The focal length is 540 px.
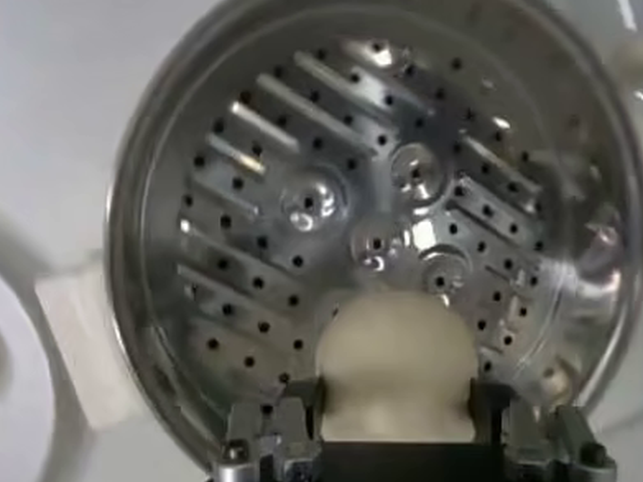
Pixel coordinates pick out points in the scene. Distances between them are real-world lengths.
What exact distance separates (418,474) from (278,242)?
20.1 cm

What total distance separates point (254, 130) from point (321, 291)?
0.10m

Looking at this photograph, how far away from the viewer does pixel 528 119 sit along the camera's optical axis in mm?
338

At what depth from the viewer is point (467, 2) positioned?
29.0cm

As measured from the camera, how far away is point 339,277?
1.102 feet

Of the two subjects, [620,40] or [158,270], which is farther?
[620,40]

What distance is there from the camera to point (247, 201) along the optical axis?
0.33m

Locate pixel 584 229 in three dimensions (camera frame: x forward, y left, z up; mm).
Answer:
(341, -174, 8)

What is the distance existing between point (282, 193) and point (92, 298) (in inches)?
4.67

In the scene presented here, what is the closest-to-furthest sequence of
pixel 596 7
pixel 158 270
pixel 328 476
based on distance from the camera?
pixel 328 476
pixel 158 270
pixel 596 7

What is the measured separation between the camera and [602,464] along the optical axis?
0.462 ft

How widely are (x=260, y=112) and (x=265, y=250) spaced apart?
0.266ft

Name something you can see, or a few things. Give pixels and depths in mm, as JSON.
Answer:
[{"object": "bun", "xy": [393, 367], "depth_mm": 219}, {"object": "perforated tray", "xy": [349, 222], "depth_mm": 336}]

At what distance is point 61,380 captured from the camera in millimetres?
451

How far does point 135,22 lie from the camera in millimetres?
443

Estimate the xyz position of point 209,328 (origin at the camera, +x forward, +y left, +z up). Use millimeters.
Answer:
(322, 65, -51)

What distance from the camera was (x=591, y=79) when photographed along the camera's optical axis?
0.942 feet

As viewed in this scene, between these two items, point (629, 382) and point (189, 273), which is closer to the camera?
point (189, 273)
